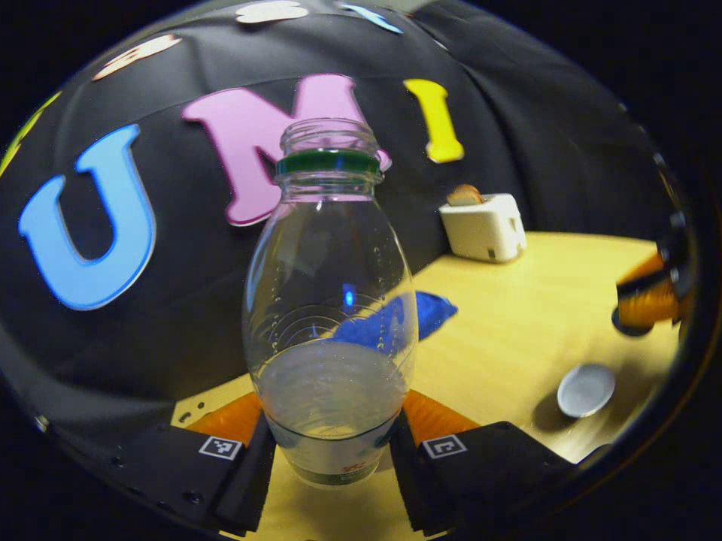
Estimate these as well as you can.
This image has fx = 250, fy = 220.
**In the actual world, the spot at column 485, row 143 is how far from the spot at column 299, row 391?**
72.8 cm

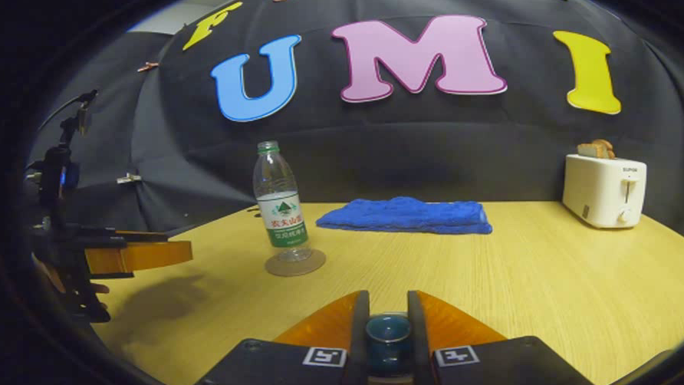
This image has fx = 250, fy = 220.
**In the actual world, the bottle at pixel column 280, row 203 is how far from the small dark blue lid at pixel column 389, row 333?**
28.5 cm

